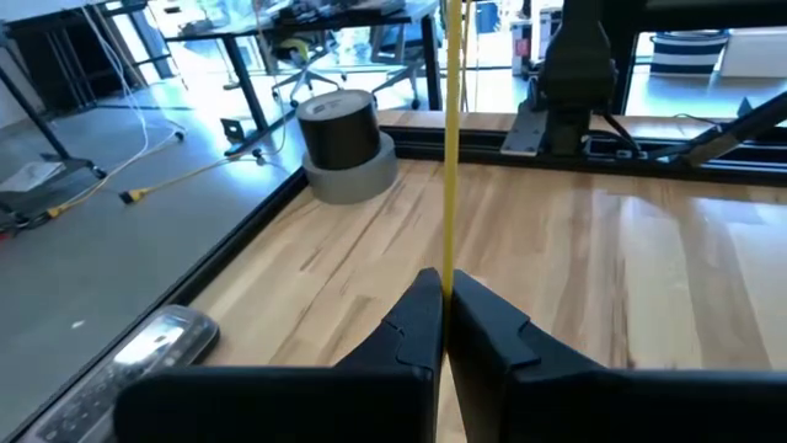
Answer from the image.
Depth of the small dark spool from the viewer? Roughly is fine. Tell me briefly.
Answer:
The small dark spool appears at a camera distance of 45 cm.
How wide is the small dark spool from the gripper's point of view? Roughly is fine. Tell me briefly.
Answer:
Edge to edge, the small dark spool spans 9 cm.
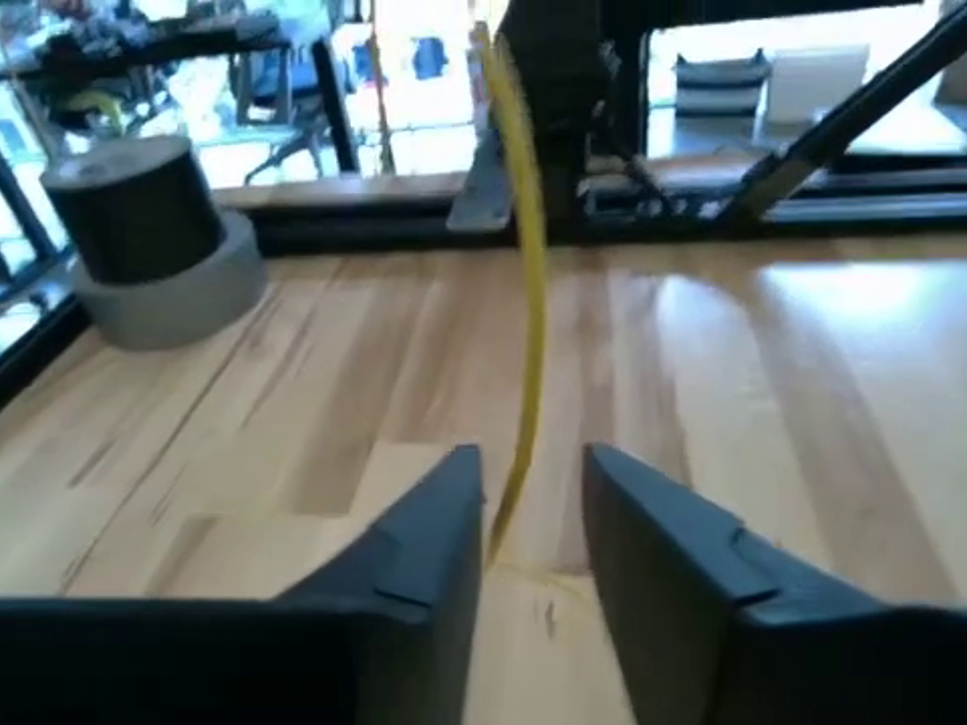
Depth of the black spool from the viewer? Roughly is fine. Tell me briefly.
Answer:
The black spool appears at a camera distance of 44 cm.
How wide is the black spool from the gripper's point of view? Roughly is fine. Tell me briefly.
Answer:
Edge to edge, the black spool spans 10 cm.
